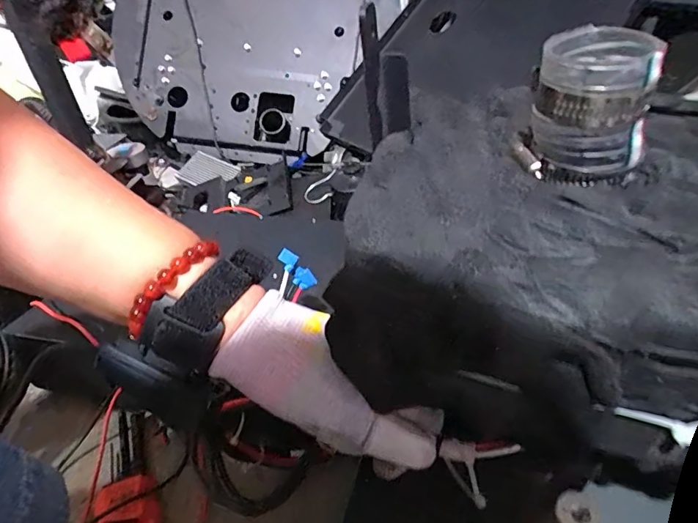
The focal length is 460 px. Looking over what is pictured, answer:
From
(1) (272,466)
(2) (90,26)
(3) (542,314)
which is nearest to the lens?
(3) (542,314)

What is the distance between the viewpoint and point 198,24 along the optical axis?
89.9cm

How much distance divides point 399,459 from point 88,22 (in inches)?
55.99

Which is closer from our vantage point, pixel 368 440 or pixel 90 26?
pixel 368 440

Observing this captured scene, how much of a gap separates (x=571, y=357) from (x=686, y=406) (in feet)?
0.162

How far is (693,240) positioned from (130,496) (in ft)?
1.482

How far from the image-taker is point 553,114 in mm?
186

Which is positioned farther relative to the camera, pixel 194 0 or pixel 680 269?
pixel 194 0

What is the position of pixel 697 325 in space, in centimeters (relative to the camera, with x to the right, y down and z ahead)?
(10.9, 2.0, 14.4)

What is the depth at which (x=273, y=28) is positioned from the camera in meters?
0.912

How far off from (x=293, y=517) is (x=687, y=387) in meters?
0.345

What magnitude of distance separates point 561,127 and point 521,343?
3.61 inches

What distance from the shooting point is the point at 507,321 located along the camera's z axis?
0.155 meters

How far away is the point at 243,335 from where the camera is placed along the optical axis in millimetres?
221

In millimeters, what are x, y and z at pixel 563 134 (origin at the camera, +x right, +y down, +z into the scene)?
(88, -52, 190)

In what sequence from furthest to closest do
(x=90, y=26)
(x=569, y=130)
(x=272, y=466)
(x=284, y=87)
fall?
(x=90, y=26) > (x=284, y=87) > (x=272, y=466) > (x=569, y=130)

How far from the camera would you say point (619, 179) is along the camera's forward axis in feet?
0.638

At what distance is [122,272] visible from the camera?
0.690 ft

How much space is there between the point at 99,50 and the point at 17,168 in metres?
1.294

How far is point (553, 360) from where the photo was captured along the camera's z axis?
0.520 feet

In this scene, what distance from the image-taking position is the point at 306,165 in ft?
2.834

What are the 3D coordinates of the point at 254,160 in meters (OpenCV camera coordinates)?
(-0.185, -0.196, 0.901)

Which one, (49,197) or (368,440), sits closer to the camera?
(49,197)
